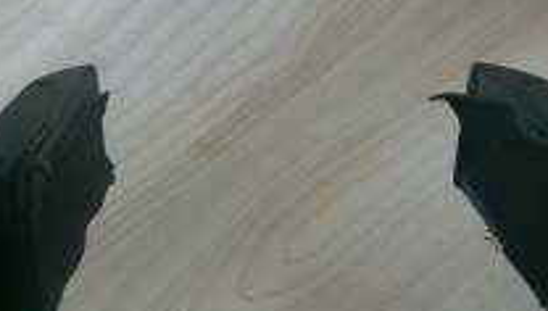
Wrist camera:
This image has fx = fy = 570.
Question: At what distance from the camera does the point at (x=175, y=243) appear in m? A rough figure will do. Tell me briefly.
Answer: Depth: 0.21 m.

Question: What's the depth to the point at (x=478, y=299) in m? A rough figure will do. Tell me briefly.
Answer: The depth is 0.21 m.

Question: How far is the point at (x=156, y=88) from me, looking through this camera in m? A rough figure will do. Tell me briefly.
Answer: It's 0.22 m away.

